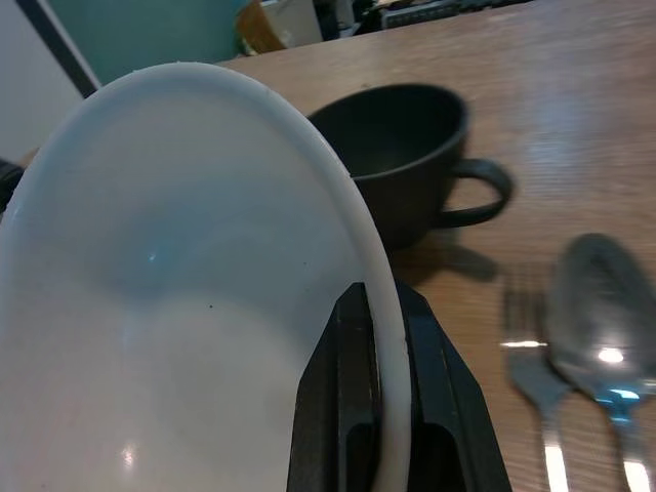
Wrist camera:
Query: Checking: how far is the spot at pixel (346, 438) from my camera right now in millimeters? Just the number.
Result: 61
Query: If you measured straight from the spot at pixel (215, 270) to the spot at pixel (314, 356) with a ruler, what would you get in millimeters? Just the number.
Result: 74
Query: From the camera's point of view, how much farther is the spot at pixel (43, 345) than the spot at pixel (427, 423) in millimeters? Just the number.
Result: 78
